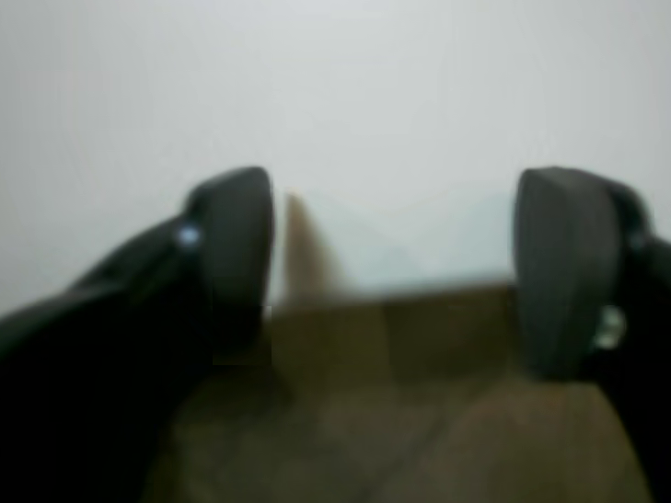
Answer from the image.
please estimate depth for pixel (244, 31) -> 0.122 metres
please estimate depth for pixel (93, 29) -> 0.130 metres
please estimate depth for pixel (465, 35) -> 0.110 metres
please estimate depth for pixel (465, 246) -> 0.125 metres
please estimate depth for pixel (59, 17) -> 0.131 metres
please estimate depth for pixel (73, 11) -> 0.130 metres
